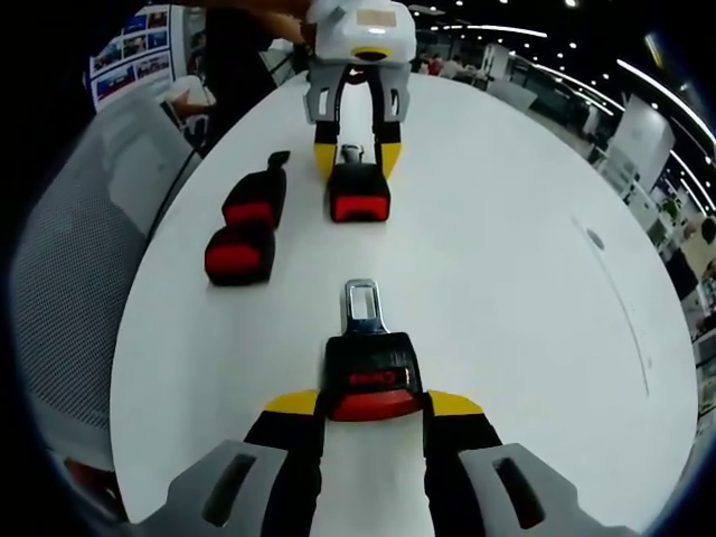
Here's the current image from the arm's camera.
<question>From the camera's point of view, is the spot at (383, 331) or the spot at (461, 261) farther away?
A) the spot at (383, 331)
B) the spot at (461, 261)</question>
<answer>B)</answer>
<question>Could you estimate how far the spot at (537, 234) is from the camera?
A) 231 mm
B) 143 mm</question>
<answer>A)</answer>
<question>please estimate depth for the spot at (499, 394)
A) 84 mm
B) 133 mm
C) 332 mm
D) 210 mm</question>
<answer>B)</answer>
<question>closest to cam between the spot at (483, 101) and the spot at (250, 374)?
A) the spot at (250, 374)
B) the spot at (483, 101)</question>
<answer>A)</answer>
